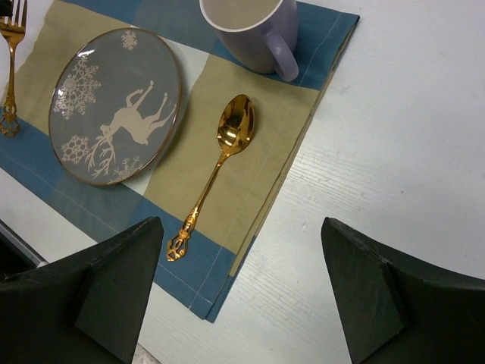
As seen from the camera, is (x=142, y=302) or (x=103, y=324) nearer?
(x=103, y=324)

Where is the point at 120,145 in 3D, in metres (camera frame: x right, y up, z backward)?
(-0.154, 0.046, -0.383)

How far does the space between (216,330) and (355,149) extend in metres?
0.24

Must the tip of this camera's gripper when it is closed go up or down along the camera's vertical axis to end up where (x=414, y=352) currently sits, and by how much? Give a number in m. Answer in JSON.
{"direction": "down", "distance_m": 0.020}

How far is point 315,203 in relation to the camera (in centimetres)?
30.3

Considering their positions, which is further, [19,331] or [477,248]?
[477,248]

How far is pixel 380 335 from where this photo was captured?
0.08 m

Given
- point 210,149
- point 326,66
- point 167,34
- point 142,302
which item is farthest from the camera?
point 167,34

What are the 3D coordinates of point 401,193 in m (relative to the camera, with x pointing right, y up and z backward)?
(0.152, -0.012, -0.279)

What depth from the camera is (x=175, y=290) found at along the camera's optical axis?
13.28 inches

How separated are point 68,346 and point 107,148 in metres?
0.35

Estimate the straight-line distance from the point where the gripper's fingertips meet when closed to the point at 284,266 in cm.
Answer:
17.4

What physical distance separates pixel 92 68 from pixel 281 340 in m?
0.42

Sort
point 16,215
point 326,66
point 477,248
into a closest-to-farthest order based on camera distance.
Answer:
point 477,248, point 326,66, point 16,215

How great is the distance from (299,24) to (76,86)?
313 millimetres

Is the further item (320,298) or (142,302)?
(320,298)

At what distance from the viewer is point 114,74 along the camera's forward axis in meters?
0.41

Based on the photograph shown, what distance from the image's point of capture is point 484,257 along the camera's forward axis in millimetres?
252

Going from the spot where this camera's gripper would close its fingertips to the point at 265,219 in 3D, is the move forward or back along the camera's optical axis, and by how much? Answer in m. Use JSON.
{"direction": "forward", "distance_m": 0.168}

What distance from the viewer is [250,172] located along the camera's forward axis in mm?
327

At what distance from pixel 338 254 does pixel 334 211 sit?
0.18 meters

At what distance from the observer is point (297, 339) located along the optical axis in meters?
0.29

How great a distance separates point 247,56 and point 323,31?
0.325 feet

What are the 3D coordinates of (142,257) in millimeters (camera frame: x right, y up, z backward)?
(-40, -31, -122)

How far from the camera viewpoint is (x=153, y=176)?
14.46 inches

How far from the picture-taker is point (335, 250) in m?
0.12

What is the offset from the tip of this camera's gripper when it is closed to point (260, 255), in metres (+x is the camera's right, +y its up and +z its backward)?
(0.022, -0.058, -0.165)
